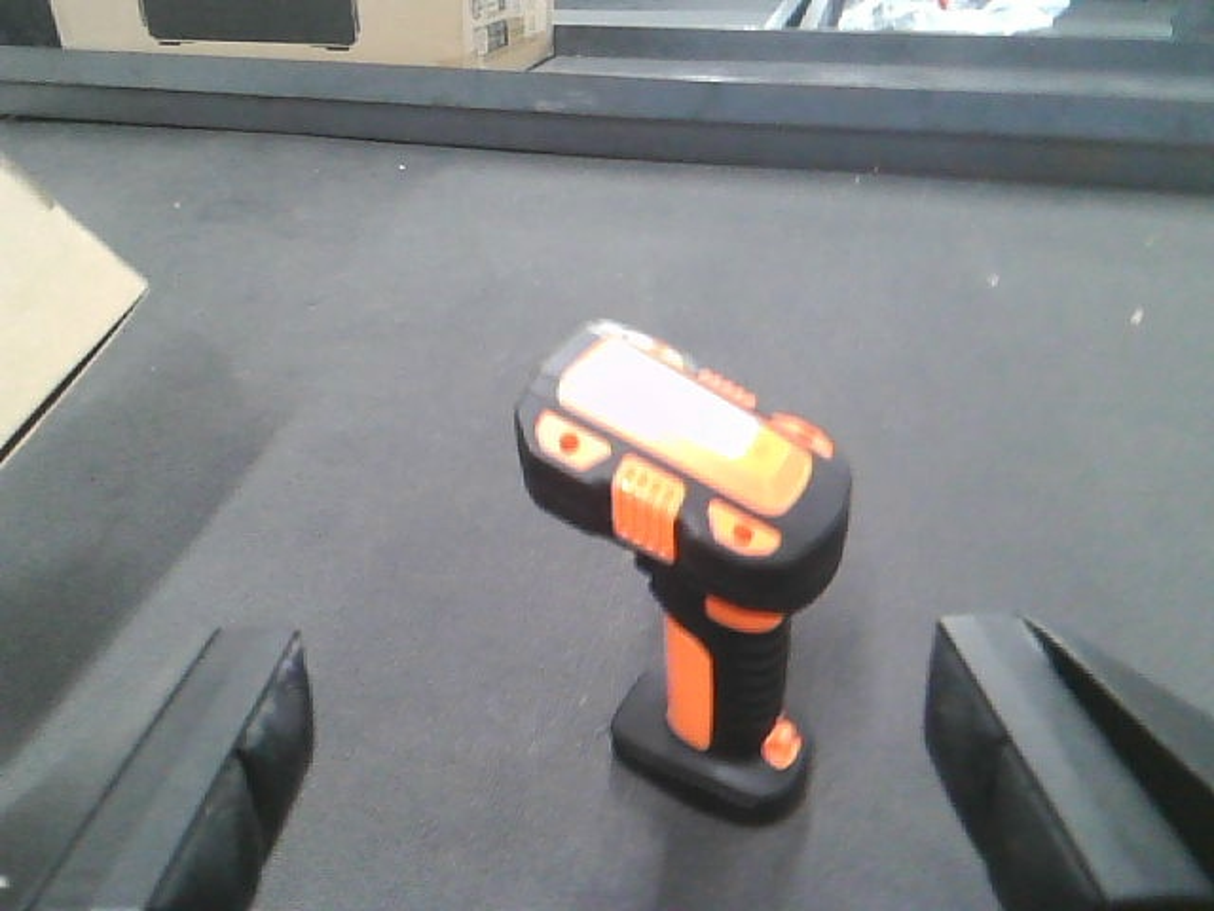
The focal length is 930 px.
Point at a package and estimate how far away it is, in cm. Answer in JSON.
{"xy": [427, 33], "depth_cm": 89.4}
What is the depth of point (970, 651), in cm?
10.1
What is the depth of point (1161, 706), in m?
0.086
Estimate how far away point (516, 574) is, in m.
0.479
